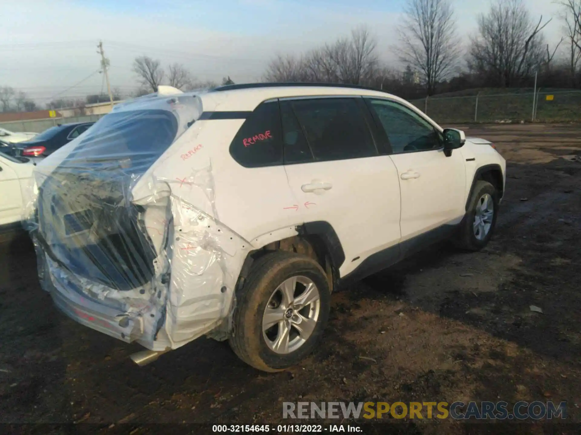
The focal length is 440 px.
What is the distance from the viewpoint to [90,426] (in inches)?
102

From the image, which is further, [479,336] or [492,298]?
[492,298]

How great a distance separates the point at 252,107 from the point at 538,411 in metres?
2.56

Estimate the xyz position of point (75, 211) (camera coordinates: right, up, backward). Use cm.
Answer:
(-146, 4, -299)

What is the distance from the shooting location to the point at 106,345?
3488 mm

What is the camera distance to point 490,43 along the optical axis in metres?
46.3

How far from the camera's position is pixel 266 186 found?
2770 millimetres

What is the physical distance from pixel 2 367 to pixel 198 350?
4.73 ft

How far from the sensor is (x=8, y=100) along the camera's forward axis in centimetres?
4853

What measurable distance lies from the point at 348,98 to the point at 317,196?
111 cm

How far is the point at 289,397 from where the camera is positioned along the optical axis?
9.12 feet

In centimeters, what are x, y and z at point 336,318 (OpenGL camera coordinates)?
(39, -87, -378)

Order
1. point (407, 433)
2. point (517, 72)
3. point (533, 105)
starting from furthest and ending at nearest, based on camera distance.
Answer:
point (517, 72)
point (533, 105)
point (407, 433)

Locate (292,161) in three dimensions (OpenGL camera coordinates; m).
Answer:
(0.01, 0.38, -3.02)

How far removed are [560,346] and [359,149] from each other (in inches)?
81.1

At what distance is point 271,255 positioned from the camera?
288 centimetres

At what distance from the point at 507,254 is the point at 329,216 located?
2.93 metres

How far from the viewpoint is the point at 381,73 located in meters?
48.5

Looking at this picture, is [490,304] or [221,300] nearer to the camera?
[221,300]

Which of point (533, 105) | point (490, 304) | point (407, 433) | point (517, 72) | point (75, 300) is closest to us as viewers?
point (407, 433)

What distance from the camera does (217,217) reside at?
2.50 m

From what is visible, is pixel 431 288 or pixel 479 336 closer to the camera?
pixel 479 336

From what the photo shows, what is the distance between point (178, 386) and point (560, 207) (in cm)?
647
